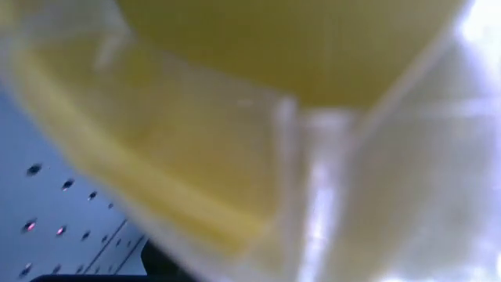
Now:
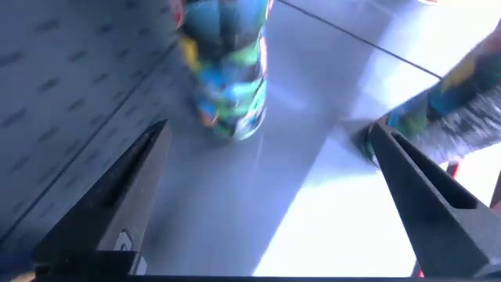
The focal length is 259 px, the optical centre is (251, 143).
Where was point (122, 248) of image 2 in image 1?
on the gripper
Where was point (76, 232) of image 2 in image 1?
on the gripper
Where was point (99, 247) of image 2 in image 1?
on the gripper
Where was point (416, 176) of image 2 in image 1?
on the gripper
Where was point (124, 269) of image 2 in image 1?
on the gripper
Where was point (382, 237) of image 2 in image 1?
out of view
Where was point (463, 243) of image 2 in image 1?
on the gripper
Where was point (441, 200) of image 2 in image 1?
on the gripper
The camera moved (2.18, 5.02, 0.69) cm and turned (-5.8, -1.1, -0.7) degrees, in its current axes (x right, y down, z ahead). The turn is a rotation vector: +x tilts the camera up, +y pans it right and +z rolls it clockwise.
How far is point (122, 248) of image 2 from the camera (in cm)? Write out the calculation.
Match in image 1: it moves with the camera, so can't triangulate
Depth by eye ~ 7.6 cm
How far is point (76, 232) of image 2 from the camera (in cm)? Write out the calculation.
Match in image 1: it moves with the camera, so can't triangulate
Depth by eye ~ 6.7 cm
